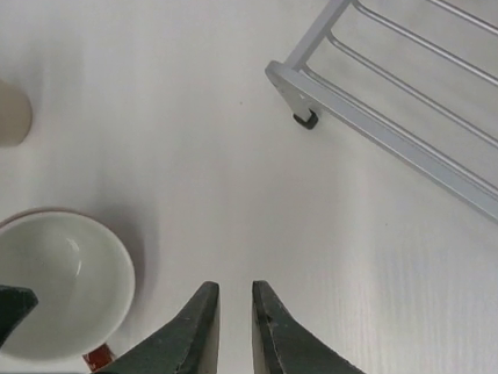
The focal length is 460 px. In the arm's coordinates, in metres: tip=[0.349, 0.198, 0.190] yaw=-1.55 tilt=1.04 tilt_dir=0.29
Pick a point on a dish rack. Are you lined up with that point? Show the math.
Dish rack: pixel (471, 66)
Where the gripper would land, going straight down: (343, 284)
Offset right in the image ≈ 0.084 m
Offset up in the image ≈ 0.134 m
Image right, in the arm's axes = (cos(yaw), sin(yaw)) = (cos(-1.55), sin(-1.55)) = (0.021, -1.000)
Image up, in the arm's axes = (-sin(yaw), cos(yaw)) = (1.000, 0.021)
Move = offset right × image right + offset up × image up = 0.084 × (0.021, -1.000) + 0.134 × (1.000, 0.021) = (0.136, -0.081) m
Target = tip + move = (0.349, 0.198) + (0.136, -0.081) = (0.485, 0.117) m
Distance to move = √(0.136² + (-0.081)²) = 0.158 m
Lined up (within 0.02 m)? 0.158 ≥ 0.02, so no
